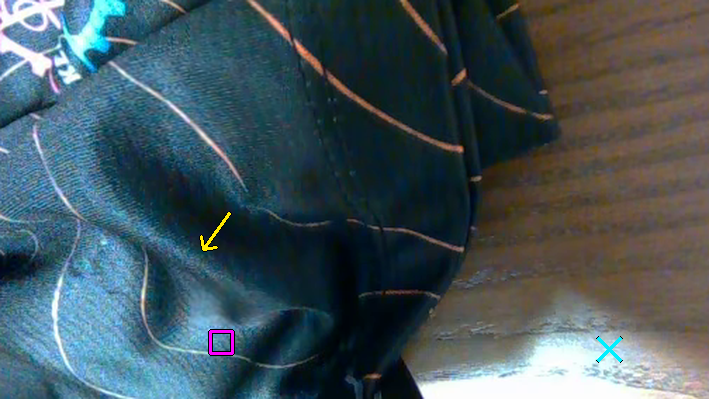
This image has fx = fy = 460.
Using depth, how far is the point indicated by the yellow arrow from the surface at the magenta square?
23 mm
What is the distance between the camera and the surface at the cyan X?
79 mm
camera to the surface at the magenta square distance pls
102 mm
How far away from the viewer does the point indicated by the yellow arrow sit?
94 mm
